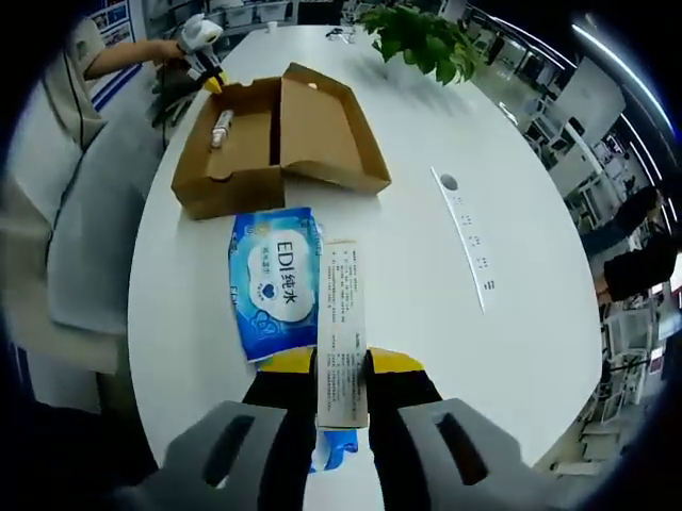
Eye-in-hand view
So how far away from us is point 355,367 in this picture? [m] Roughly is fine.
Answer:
0.11m.
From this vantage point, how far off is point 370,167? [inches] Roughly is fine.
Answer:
14in.
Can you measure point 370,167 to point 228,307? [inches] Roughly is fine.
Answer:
12in.
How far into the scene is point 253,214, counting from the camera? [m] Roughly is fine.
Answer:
0.27m.
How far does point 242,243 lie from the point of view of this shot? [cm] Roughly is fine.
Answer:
26cm.
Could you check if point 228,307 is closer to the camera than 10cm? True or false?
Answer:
False.
